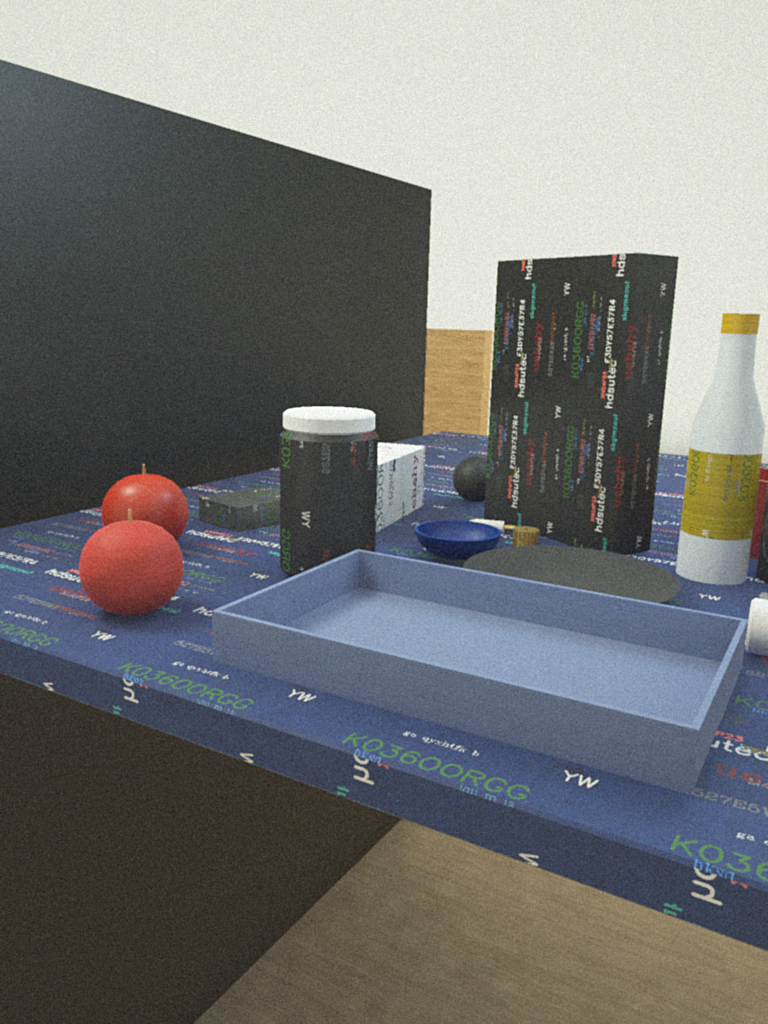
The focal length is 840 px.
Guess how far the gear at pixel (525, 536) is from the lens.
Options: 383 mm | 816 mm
816 mm
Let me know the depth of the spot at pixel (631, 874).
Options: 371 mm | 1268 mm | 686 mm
371 mm
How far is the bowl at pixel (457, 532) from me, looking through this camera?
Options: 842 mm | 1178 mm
842 mm
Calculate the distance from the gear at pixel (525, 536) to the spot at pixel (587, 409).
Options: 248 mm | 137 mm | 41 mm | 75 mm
137 mm
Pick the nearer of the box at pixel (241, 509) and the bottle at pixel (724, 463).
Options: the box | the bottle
the bottle
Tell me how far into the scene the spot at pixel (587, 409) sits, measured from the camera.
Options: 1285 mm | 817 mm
817 mm
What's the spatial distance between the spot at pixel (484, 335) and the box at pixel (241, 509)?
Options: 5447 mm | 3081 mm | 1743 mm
3081 mm
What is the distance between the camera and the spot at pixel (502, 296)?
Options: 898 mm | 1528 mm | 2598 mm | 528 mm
898 mm
